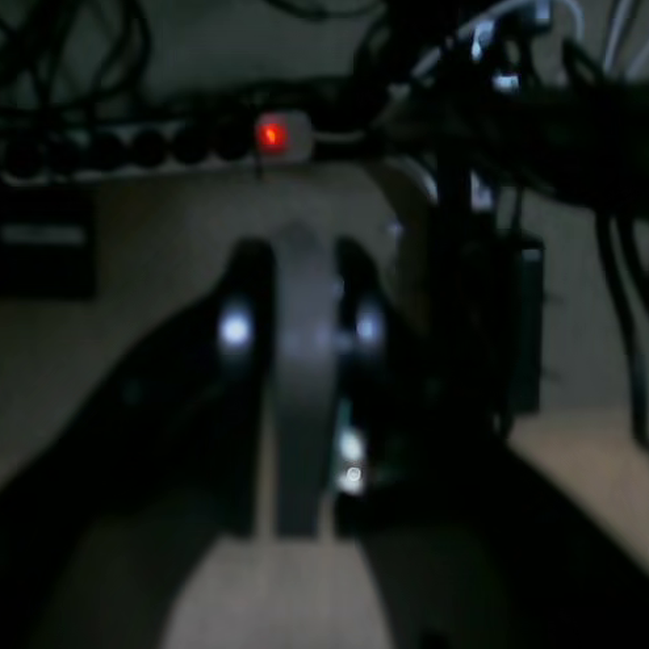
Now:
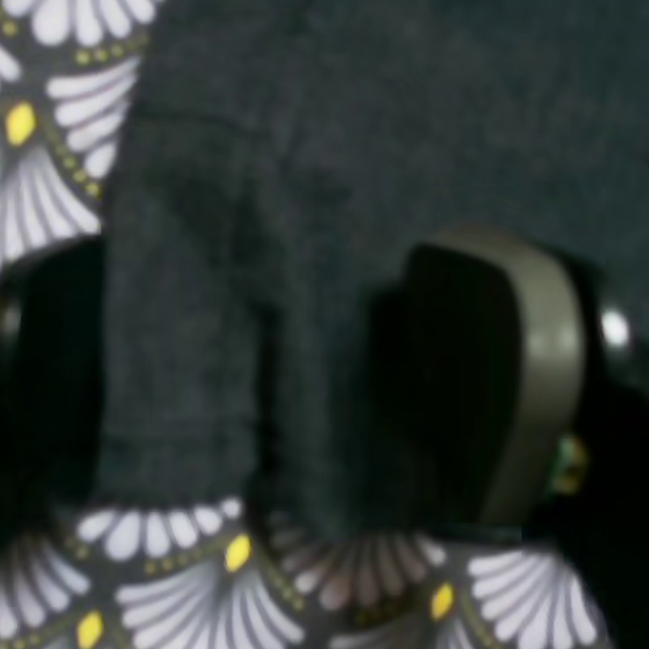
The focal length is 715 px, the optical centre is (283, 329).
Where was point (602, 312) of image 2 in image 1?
moved
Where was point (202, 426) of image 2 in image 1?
moved
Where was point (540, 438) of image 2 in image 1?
moved
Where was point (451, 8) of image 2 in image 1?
out of view
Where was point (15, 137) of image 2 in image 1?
out of view
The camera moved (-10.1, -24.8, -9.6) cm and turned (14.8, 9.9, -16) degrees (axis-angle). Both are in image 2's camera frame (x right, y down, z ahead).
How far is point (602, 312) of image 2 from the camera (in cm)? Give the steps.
Same point in image 1: it moved, so can't triangulate
Depth ≈ 8.2 cm
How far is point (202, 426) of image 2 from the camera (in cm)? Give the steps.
Same point in image 1: it moved, so can't triangulate
Depth ≈ 10.5 cm
